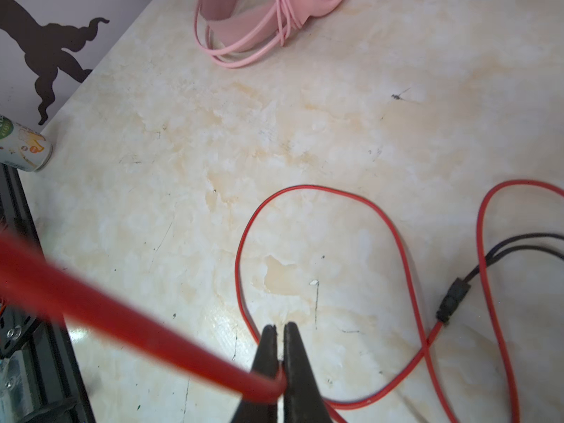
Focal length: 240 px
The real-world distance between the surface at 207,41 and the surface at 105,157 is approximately 22.5 centimeters.
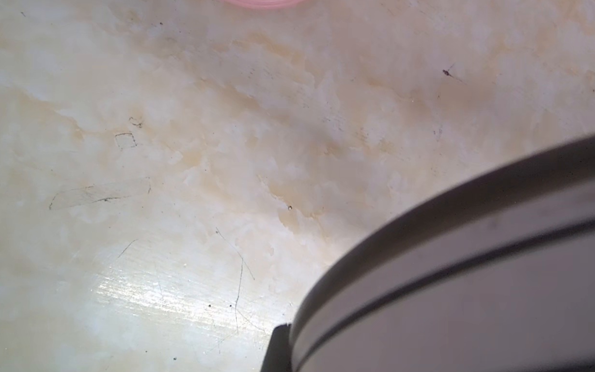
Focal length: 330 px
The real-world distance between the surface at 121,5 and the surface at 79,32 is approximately 3.5 centimeters.
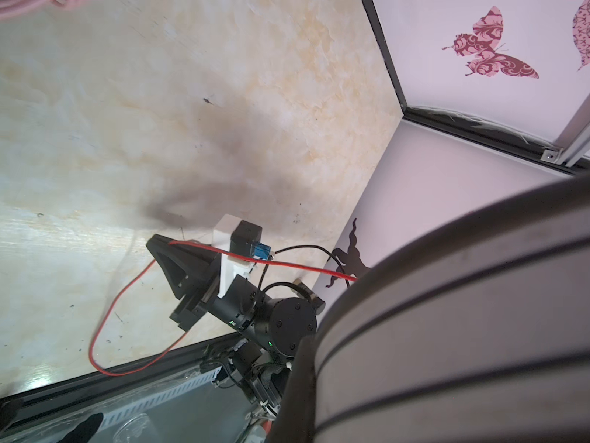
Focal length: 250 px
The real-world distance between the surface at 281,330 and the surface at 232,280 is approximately 9.0 centimeters.
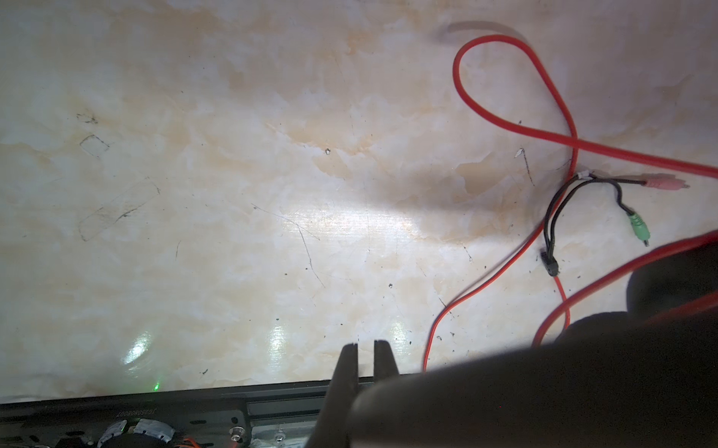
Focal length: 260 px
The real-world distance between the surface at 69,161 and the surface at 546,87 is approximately 31.6 centimeters.
